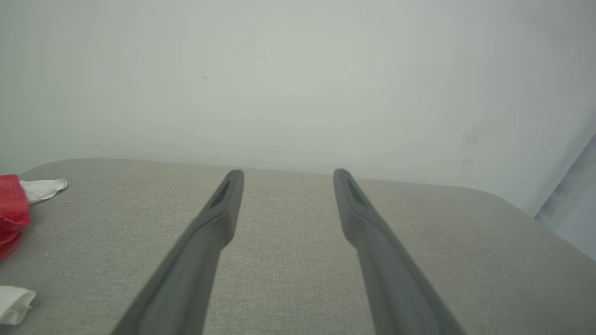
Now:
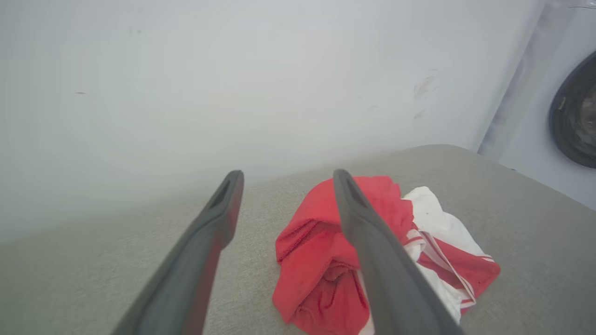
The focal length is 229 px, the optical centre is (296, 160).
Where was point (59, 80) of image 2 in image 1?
[185, 66]
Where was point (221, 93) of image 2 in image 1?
[289, 96]
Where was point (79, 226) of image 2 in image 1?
[175, 163]
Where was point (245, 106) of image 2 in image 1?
[304, 110]
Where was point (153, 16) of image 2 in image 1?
[256, 35]
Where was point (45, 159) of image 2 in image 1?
[160, 118]
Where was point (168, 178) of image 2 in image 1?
[234, 153]
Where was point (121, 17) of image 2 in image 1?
[235, 32]
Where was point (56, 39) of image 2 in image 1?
[191, 40]
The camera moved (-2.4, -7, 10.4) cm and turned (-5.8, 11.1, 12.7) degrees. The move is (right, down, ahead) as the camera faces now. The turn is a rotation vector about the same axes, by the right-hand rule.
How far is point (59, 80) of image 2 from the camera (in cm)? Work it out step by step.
Match in image 1: (185, 66)
Lens distortion: too large to triangulate
Depth by eye ≈ 35.8 cm
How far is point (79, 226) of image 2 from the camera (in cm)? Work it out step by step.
Match in image 1: (175, 163)
Lens distortion: too large to triangulate
Depth by eye ≈ 32.3 cm
